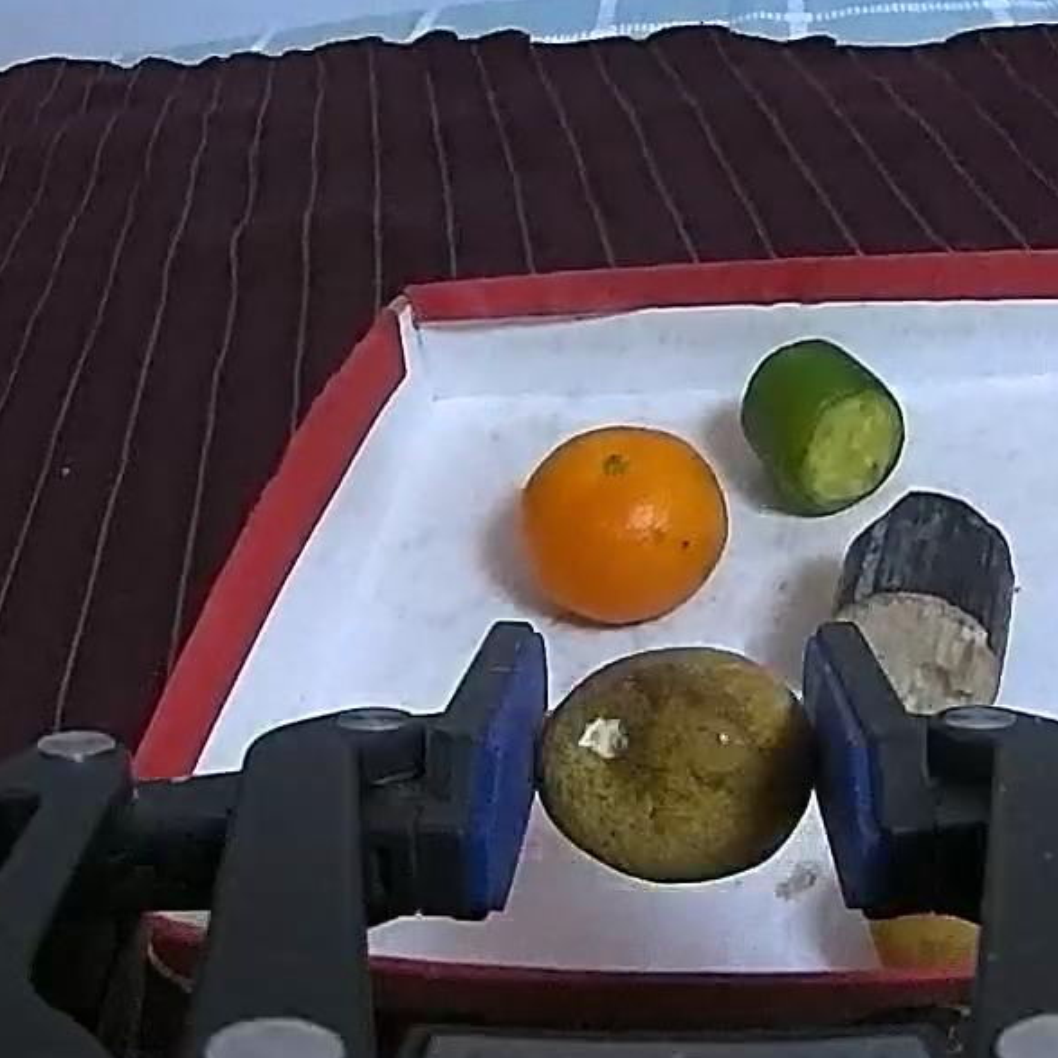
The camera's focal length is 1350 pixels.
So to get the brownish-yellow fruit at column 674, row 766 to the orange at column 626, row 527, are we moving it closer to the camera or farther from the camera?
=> farther
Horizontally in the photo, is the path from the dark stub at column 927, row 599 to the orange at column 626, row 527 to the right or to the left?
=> left
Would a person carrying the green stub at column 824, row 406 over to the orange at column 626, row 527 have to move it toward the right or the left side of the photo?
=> left
